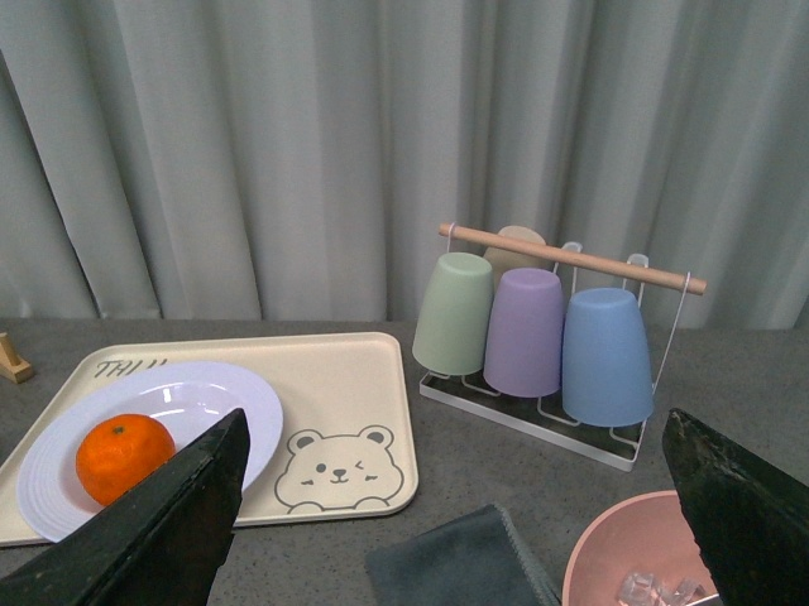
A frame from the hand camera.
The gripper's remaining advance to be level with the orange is 217 millimetres.
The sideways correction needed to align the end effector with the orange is 235 millimetres left.
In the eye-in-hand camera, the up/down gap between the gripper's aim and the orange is 229 millimetres down.
